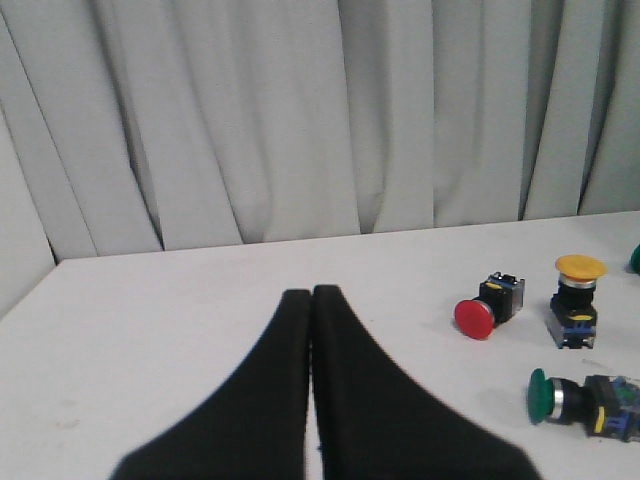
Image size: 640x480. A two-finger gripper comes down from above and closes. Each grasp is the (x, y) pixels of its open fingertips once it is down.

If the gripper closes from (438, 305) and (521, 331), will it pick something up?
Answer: Yes

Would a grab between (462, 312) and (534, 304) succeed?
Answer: No

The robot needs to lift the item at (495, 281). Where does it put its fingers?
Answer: [[470, 298], [521, 320]]

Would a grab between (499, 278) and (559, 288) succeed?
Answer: No

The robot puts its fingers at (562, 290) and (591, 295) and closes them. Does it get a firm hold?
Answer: No

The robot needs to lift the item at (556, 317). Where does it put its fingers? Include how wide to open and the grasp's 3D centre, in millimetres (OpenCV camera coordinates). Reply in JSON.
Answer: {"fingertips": [[539, 286], [615, 299]], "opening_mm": 62, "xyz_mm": [235, 69, 454]}

